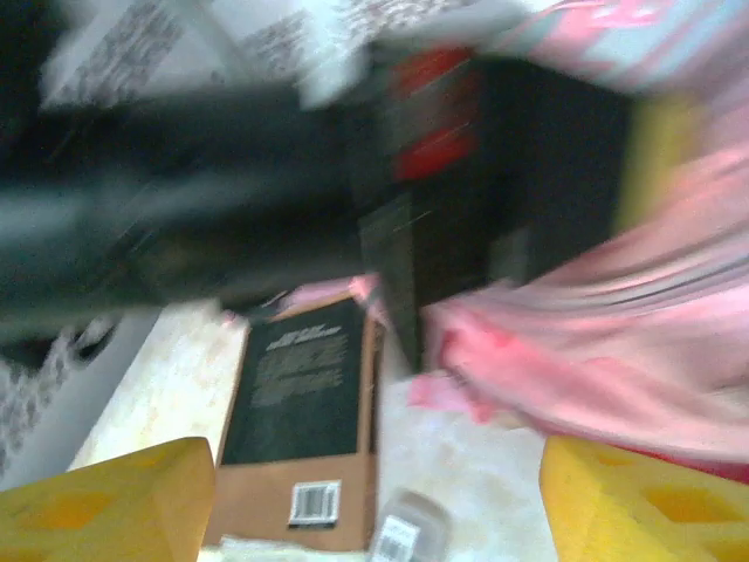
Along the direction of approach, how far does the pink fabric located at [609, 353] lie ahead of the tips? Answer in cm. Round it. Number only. 7
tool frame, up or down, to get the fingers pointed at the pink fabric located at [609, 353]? down
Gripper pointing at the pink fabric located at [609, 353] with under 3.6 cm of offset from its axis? no
